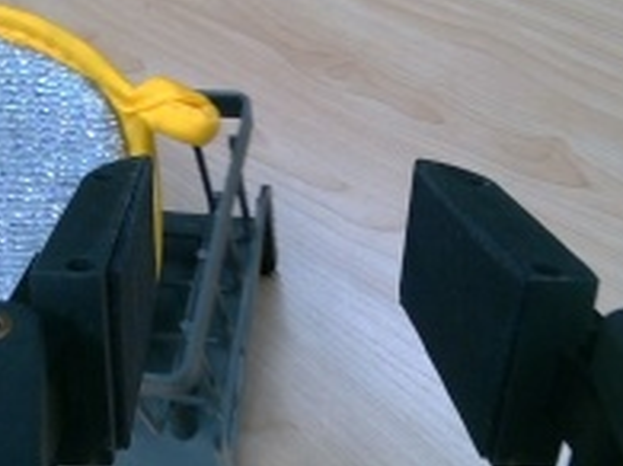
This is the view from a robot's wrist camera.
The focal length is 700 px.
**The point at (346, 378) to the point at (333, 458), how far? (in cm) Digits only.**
2.9

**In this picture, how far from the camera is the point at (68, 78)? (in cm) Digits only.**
18.2

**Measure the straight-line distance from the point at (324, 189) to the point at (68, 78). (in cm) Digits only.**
14.8

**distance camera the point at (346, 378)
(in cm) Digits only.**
26.3

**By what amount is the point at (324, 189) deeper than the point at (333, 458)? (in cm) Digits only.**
6.2

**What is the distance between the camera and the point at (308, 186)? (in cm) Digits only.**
31.1

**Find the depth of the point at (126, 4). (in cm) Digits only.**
38.8

